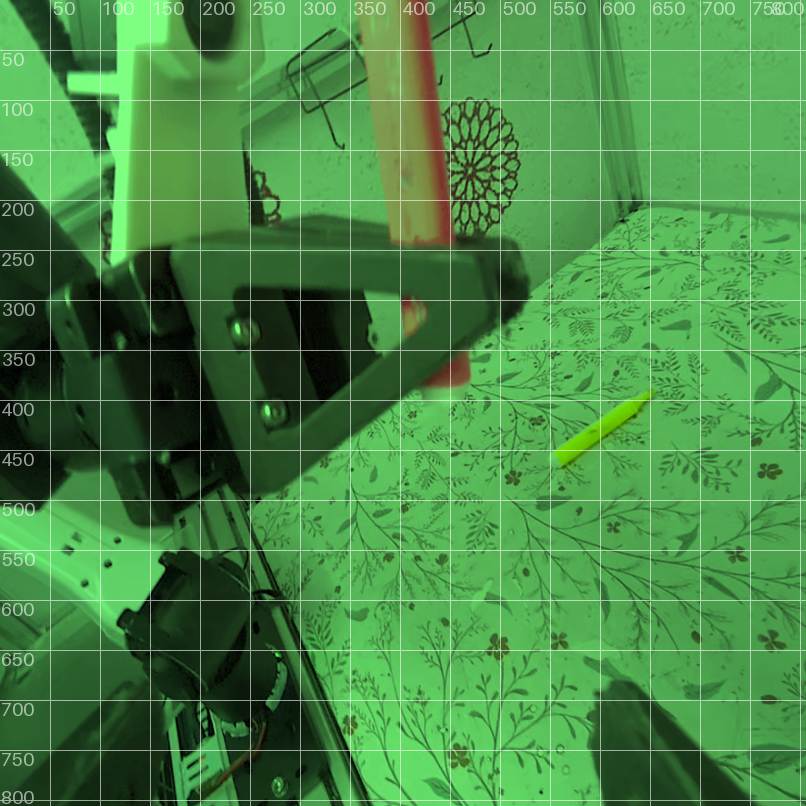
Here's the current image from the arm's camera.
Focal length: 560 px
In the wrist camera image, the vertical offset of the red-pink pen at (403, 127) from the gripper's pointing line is 8.2 cm up.
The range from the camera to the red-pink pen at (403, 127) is 11.7 cm.
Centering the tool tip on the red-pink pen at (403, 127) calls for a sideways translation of 0.7 cm right.
